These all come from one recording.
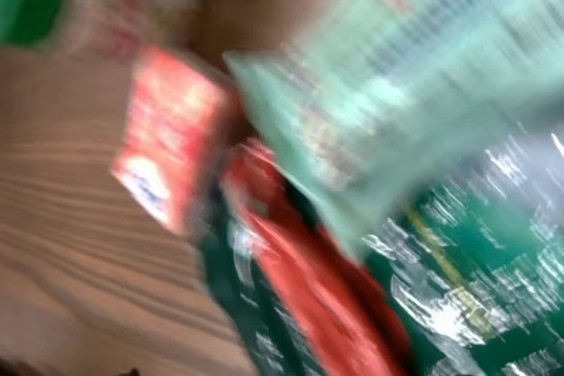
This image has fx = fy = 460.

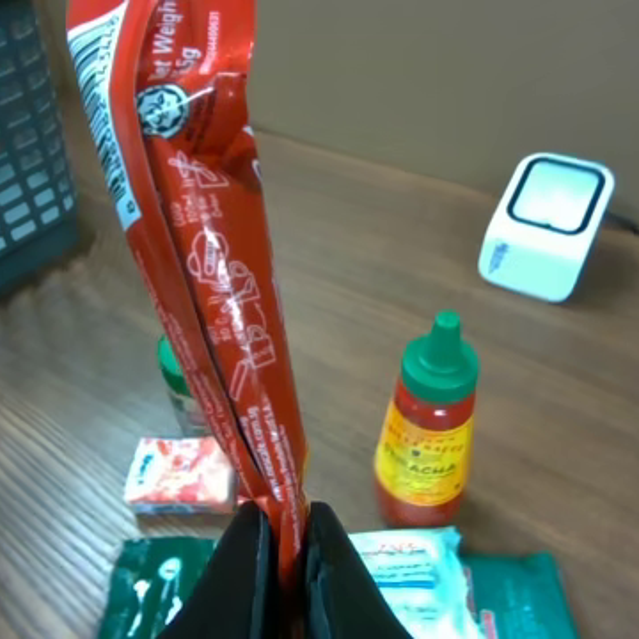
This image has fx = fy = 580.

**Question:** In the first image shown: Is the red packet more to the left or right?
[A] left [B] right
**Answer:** [A] left

